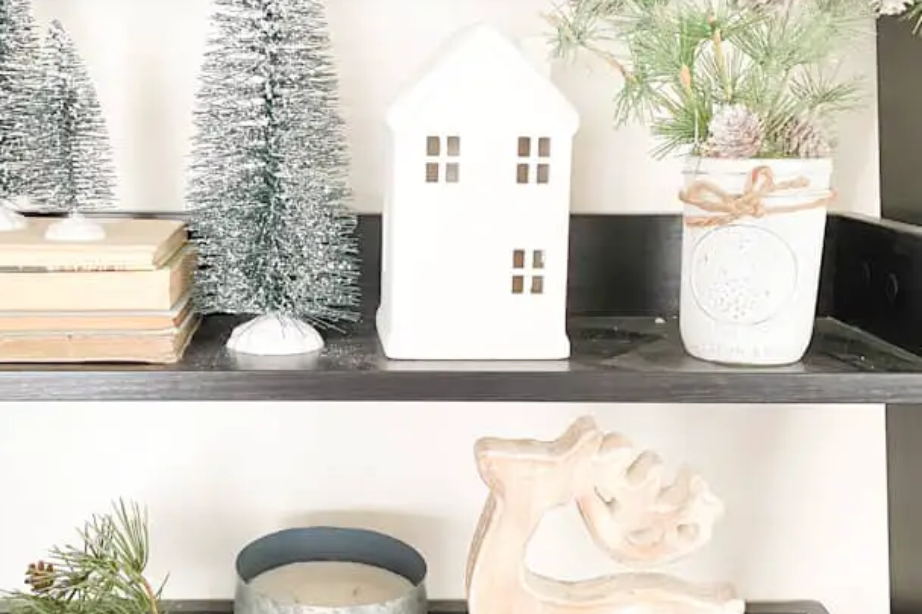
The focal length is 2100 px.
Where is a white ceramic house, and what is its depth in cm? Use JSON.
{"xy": [476, 208], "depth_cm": 104.4}
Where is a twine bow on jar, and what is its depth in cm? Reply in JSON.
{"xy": [746, 199], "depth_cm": 102.8}
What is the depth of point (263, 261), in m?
1.052
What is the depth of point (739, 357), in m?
1.043
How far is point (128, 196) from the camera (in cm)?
120.6
